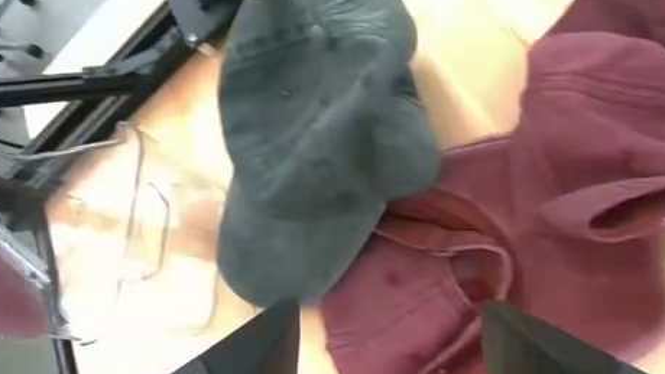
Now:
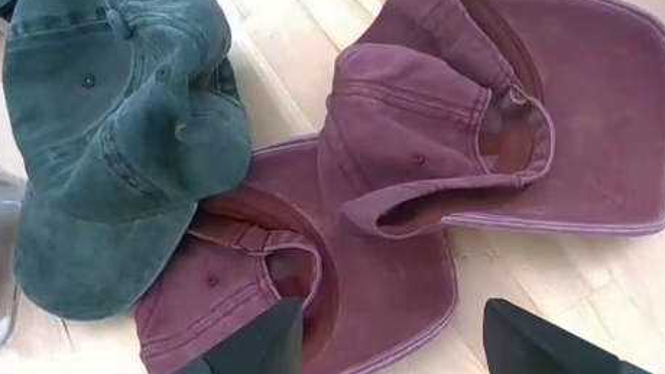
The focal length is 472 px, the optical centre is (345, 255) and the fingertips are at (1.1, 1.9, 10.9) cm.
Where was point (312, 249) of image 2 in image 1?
[502, 251]
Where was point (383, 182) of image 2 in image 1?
[584, 182]
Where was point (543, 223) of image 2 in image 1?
out of view
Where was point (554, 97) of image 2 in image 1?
out of view
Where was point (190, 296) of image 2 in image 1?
[373, 294]
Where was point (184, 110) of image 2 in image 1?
[384, 114]
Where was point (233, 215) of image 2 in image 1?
[419, 216]
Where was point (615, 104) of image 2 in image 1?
out of view
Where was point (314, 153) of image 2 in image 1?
[505, 153]
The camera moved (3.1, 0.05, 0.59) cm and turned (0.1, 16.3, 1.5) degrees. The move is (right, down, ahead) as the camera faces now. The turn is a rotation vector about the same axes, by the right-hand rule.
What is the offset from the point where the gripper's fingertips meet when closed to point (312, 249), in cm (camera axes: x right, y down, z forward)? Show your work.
In image 1: (502, 251)
Lens distortion: small
Without the rotation = (502, 251) rotated by (-0.1, -16.3, -1.5) degrees = (362, 250)
Disparity in x = 362 - 312 = 50 px
Pixels from centre = 362 - 345 = 17 px
Depth = (focal length * move right - pixels from centre * move ahead) / disparity = (472 * 3.1 - 17 * 0.59) / 50 = (1463.2 - 10.03) / 50 = 1453.17 / 50 = 29.1 cm
Right of the camera = (x - centre x) * depth / focal length = (312 - 345) * 29.1 / 472 = -2.0 cm
Down from the camera = (y - centre y) * depth / focal length = (249 - 255) * 29.1 / 472 = -0.4 cm
From the fingertips = (right, down, depth) - fingertips = (-2.0, -0.4, 29.1) - (1.1, 1.9, 10.9) = (-3.1, -2.3, 18.2) cm
Between the fingers? no
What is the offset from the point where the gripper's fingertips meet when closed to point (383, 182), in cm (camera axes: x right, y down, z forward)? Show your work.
In image 1: (584, 182)
Lens distortion: small
Without the rotation = (584, 182) rotated by (-0.1, -16.3, -1.5) degrees = (431, 186)
Disparity in x = 431 - 383 = 48 px
Pixels from centre = 431 - 345 = 86 px
Depth = (focal length * move right - pixels from centre * move ahead) / disparity = (472 * 3.1 - 86 * 0.59) / 48 = (1463.2 - 50.74) / 48 = 1412.46 / 48 = 29.4 cm
Right of the camera = (x - centre x) * depth / focal length = (383 - 345) * 29.4 / 472 = 2.4 cm
Down from the camera = (y - centre y) * depth / focal length = (182 - 255) * 29.4 / 472 = -4.5 cm
From the fingertips = (right, down, depth) - fingertips = (2.4, -4.5, 29.4) - (1.1, 1.9, 10.9) = (1.3, -6.4, 18.5) cm
Between the fingers? no
